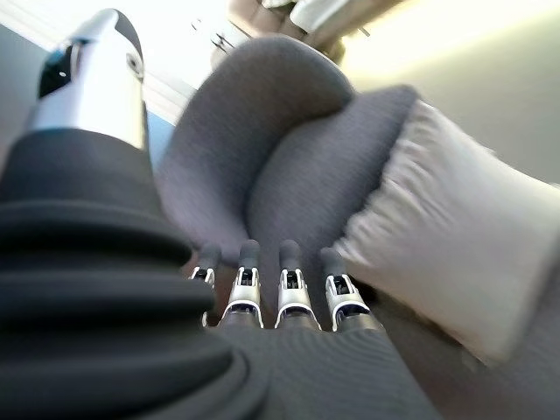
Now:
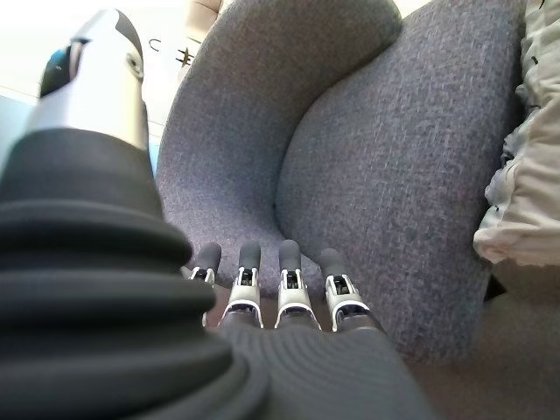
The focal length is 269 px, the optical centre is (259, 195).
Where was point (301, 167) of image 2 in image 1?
[268, 175]
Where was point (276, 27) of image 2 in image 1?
[271, 71]
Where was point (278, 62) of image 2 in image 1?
[270, 93]
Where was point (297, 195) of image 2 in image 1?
[259, 195]
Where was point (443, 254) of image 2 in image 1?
[306, 258]
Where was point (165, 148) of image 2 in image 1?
[174, 131]
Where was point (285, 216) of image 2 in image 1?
[248, 208]
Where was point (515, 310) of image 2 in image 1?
[373, 312]
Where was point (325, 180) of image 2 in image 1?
[275, 191]
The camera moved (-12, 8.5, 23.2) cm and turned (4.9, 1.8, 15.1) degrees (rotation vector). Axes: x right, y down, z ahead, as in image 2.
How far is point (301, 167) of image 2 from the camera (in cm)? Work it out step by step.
Match in image 1: (268, 175)
Lens distortion: small
Without the rotation = (268, 175) rotated by (-4.9, -1.8, -15.1) degrees = (257, 197)
Disparity in x = 257 - 301 = -44 px
Pixels from centre = 257 - 259 = -2 px
Depth = (focal length · move right - pixels from centre · move ahead) / disparity = (269 · (-12) - (-2) · 23.2) / (-44) = (-3228 - (-46.4)) / (-44) = -3181.6 / (-44) = 72.3 cm
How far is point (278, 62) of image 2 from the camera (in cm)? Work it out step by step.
Match in image 1: (270, 93)
Lens distortion: small
Without the rotation = (270, 93) rotated by (-4.9, -1.8, -15.1) degrees = (238, 120)
Disparity in y = 120 - 62 = 58 px
Pixels from centre = 120 - 195 = -75 px
Depth = (focal length · move down - pixels from centre · move ahead) / disparity = (269 · 8.5 - (-75) · 23.2) / 58 = (2286.5 - (-1740)) / 58 = 4026.5 / 58 = 69.4 cm
